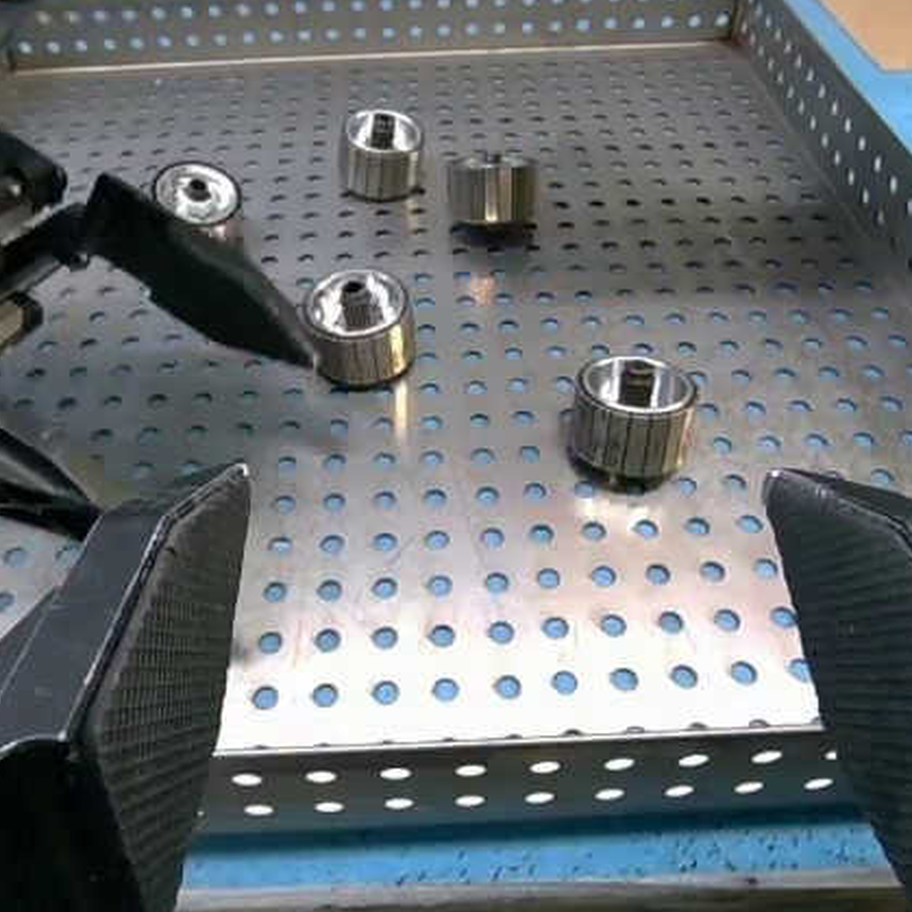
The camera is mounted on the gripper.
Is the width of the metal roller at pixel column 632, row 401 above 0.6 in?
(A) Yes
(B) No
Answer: (A)
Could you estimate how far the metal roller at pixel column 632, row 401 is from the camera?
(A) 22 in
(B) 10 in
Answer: (B)
